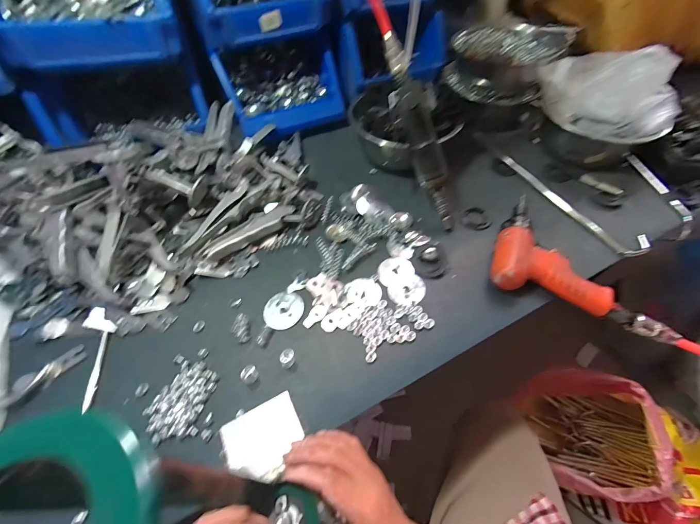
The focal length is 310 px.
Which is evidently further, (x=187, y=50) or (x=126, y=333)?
(x=187, y=50)

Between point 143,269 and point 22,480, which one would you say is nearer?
point 22,480

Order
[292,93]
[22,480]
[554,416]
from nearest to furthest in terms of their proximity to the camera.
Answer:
[22,480]
[292,93]
[554,416]

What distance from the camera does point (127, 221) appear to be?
0.376 metres

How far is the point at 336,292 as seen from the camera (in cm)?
39.2

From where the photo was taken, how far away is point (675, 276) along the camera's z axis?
758 mm

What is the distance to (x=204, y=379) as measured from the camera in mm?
337

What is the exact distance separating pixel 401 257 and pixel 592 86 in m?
0.429

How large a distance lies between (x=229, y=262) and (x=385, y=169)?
0.999ft

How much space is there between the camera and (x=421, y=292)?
15.60 inches

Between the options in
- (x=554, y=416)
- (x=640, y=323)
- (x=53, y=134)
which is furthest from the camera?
(x=554, y=416)

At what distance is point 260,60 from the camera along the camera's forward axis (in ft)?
1.985

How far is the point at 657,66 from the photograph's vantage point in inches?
16.94

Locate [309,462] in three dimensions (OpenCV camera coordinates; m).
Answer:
(-0.034, 0.167, 0.255)

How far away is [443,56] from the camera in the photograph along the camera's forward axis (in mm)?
604

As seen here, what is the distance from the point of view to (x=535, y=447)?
0.507 metres

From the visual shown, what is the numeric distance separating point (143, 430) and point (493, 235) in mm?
485

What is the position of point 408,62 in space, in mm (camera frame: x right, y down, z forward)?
(74, -254, 390)

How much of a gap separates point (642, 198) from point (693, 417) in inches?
30.86

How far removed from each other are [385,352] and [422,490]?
2.020 feet

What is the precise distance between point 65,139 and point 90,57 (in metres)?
0.121

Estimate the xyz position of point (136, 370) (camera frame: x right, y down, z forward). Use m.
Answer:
(-0.237, 0.121, 0.342)
